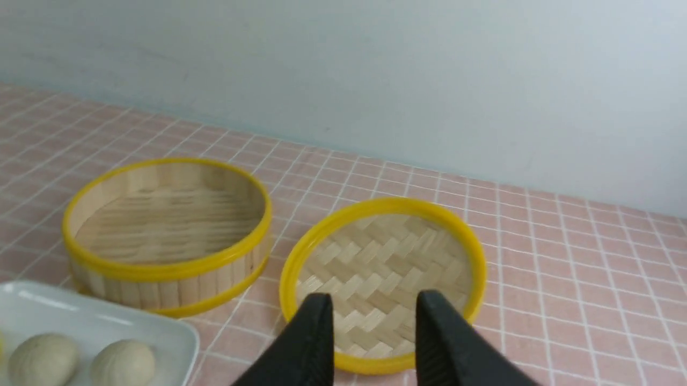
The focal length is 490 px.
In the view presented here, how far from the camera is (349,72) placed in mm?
778

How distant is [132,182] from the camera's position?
62.7cm

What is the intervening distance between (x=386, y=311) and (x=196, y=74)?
0.57 m

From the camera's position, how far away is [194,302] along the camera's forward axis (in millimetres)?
507

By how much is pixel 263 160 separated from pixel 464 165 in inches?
13.10

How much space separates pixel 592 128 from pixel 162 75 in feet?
2.36

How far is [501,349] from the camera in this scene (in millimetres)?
512

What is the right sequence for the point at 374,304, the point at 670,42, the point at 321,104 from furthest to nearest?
the point at 321,104 > the point at 670,42 > the point at 374,304

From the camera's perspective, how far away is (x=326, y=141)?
853 millimetres

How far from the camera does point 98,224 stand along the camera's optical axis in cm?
57.5

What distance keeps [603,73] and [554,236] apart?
238mm

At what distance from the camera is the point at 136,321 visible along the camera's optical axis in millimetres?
480

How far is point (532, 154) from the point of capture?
773 mm

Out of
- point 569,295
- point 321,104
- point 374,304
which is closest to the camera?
point 374,304

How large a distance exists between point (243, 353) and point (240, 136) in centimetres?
47.4

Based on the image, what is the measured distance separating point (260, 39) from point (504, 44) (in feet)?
1.25

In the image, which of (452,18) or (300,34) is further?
(300,34)

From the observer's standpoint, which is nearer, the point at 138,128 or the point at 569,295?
the point at 569,295

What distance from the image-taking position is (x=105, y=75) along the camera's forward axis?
35.57 inches

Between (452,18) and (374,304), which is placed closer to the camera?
(374,304)

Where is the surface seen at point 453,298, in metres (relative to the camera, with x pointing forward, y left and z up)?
(0.502, -0.103, -0.100)

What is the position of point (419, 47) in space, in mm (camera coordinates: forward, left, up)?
(729, -98, 231)

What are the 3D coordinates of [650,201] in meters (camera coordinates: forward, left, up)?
(0.765, -0.464, 0.001)
